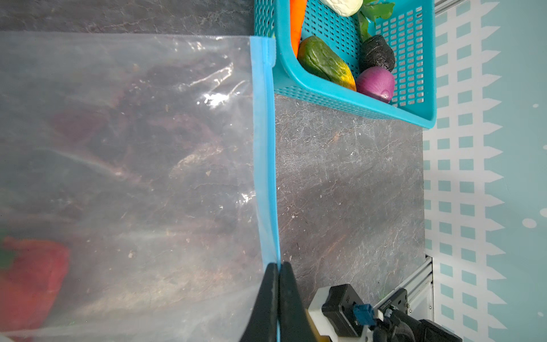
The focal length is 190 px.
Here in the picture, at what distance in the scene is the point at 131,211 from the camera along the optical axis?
0.17 meters

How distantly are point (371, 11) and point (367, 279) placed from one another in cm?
49.2

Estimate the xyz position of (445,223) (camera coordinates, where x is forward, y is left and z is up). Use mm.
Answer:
(583, -512, -165)

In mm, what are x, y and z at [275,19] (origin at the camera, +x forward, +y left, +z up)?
(141, 1, 101)

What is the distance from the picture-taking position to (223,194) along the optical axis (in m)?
0.22

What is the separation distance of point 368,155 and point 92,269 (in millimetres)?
435

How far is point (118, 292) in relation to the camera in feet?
0.54

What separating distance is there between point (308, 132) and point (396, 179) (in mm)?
313

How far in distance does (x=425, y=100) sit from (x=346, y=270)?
1.042 ft

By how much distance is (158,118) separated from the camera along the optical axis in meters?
0.18

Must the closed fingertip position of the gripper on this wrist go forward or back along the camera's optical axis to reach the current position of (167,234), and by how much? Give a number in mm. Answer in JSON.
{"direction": "forward", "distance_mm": 93}

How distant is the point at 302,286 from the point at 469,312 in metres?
0.61

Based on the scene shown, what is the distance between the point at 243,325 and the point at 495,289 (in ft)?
2.24

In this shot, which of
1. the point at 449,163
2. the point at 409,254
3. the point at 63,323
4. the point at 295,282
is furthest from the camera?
the point at 449,163

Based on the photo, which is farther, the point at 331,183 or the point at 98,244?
the point at 331,183

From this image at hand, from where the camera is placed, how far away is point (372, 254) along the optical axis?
40.6 centimetres

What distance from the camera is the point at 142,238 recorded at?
176 mm

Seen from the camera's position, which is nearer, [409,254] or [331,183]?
[331,183]

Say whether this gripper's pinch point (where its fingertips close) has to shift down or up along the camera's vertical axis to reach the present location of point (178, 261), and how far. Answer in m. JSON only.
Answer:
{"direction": "down", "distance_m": 0.040}

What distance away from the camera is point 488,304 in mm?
514

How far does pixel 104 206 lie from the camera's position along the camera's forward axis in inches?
6.36

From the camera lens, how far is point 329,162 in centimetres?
33.0

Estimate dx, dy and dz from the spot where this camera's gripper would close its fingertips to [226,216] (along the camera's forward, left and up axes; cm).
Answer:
(12.8, 5.8, -0.5)

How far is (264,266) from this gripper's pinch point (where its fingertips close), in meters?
0.17

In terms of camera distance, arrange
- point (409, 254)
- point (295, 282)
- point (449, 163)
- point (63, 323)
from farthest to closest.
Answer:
point (449, 163) > point (409, 254) > point (63, 323) > point (295, 282)

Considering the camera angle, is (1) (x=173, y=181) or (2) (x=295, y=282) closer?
(2) (x=295, y=282)

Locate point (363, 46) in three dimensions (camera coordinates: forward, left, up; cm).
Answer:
(35.6, -16.1, 20.7)
